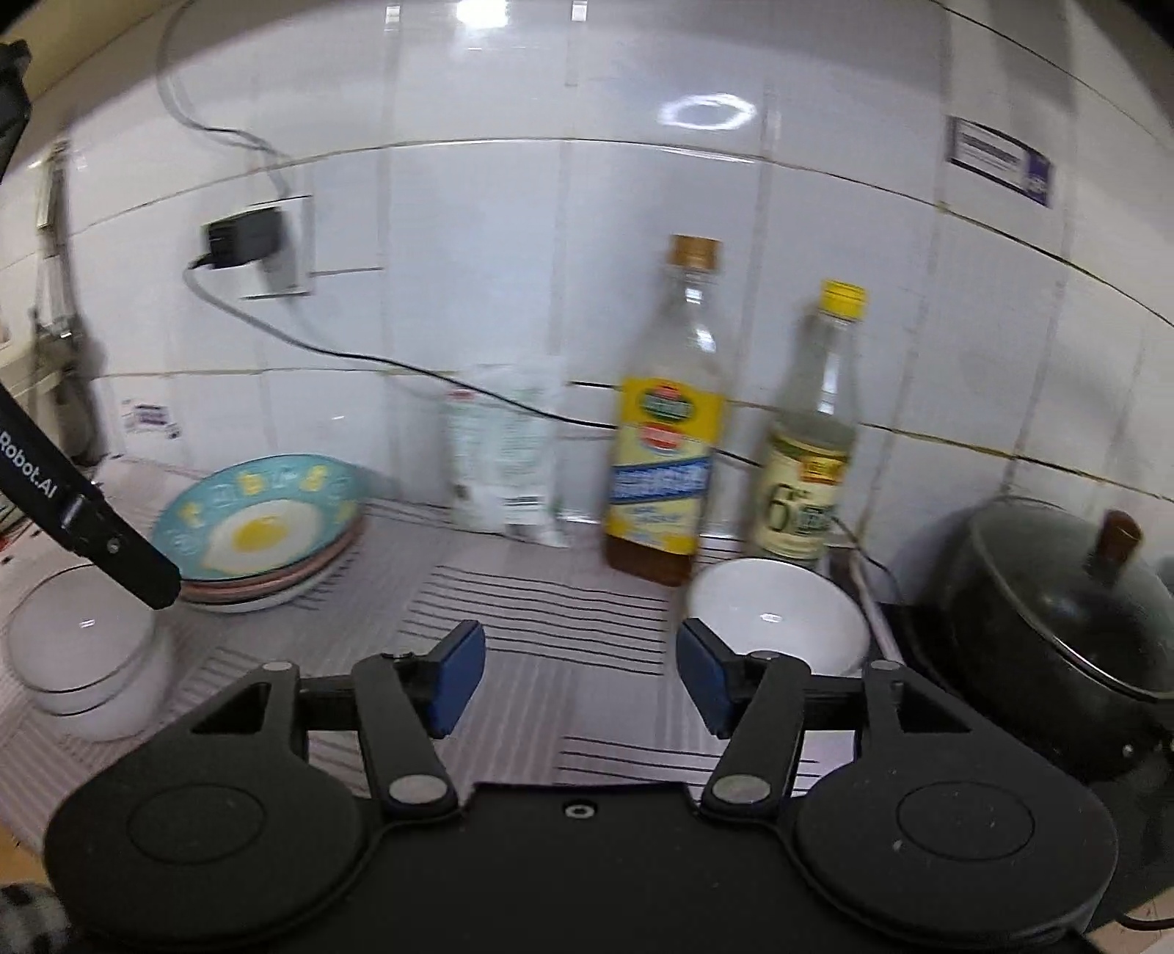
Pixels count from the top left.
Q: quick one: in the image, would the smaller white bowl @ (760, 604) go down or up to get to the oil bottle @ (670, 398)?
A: up
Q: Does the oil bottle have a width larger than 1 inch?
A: yes
